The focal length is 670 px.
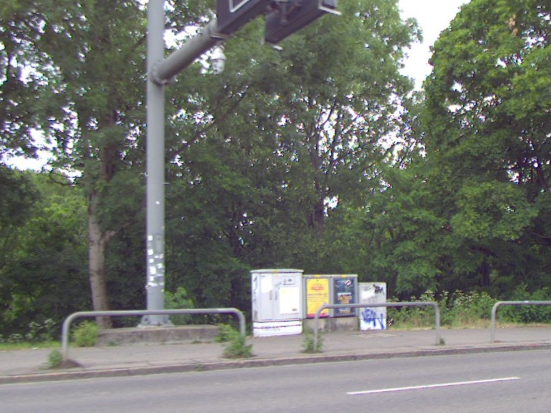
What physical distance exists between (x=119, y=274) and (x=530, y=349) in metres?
17.8

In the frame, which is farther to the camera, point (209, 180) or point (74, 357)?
point (209, 180)

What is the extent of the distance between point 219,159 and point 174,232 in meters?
3.65

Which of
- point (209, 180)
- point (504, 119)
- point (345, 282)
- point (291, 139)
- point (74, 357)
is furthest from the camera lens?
point (209, 180)

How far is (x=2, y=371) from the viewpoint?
9.33 metres

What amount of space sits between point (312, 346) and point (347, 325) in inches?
142

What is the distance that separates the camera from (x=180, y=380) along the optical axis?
904cm

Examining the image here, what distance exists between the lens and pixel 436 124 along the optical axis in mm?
24276

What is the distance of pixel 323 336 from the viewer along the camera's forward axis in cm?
1350

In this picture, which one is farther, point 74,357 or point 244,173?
point 244,173

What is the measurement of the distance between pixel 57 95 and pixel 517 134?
1509cm

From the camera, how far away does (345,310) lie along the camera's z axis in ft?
52.7

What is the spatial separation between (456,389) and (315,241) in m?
20.7

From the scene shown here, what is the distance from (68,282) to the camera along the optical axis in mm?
26153

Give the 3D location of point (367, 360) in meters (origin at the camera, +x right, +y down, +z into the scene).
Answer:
(1.58, 2.51, 11.25)

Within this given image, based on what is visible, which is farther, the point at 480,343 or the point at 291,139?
the point at 291,139

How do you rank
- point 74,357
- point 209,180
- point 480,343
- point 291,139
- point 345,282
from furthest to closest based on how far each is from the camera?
point 209,180 → point 291,139 → point 345,282 → point 480,343 → point 74,357

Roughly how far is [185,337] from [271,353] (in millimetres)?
3066

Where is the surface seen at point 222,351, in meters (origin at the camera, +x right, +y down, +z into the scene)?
(-0.88, 2.38, 11.30)

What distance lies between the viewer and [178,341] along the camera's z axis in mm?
12951

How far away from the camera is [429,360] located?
10.9m

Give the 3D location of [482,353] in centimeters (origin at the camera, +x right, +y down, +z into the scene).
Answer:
(379, 259, 1203)

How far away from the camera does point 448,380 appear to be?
8703mm
